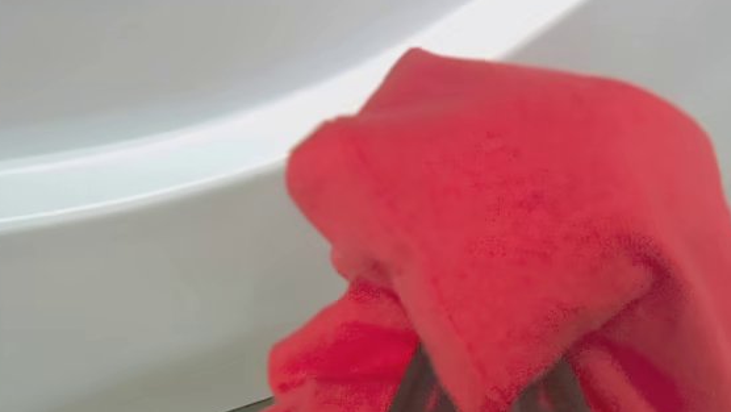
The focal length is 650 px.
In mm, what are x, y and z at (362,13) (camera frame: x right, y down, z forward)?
(0, -63, 230)

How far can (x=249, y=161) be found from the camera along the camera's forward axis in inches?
9.74

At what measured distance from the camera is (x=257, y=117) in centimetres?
24.7

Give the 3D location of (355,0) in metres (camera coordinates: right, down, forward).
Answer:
(-0.002, -0.066, 0.226)

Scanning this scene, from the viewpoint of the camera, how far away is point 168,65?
0.228 m

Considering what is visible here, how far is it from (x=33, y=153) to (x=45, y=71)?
3.1 cm

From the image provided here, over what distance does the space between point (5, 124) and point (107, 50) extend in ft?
0.134

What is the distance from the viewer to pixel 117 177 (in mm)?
243

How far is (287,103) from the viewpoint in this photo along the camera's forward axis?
246 mm

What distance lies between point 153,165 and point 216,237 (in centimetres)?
3.9

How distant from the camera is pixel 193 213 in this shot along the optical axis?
0.839 feet

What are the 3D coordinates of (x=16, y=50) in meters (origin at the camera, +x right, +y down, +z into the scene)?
(-0.097, -0.043, 0.213)

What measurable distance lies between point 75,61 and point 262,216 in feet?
0.262

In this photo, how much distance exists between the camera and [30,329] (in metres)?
0.283

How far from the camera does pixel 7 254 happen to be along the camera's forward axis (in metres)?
0.247

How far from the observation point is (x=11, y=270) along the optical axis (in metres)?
0.254
